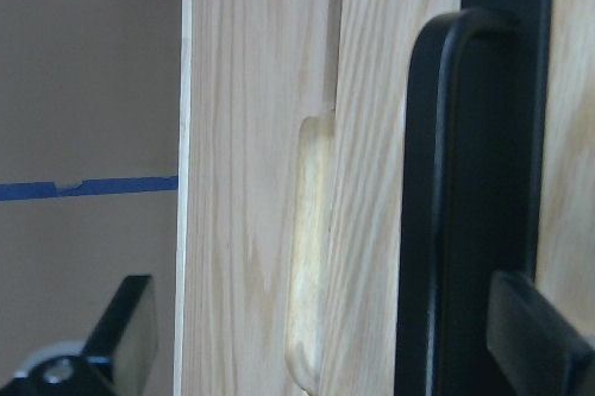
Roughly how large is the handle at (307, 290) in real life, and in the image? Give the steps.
Real span ≈ 12.7 cm
Endpoints: (301, 387), (318, 117)
Span in the image = √((318 − 301)² + (387 − 117)²) = 271 px
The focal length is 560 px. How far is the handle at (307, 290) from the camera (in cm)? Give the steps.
Depth = focal length × real span / span in the image = 560 × 12.7 / 271 = 26.2 cm
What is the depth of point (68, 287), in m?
0.35
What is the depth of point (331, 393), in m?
0.24
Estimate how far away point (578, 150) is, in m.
0.15
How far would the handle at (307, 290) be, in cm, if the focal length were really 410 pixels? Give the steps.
Depth = focal length × real span / span in the image = 410 × 12.7 / 271 = 19.2 cm
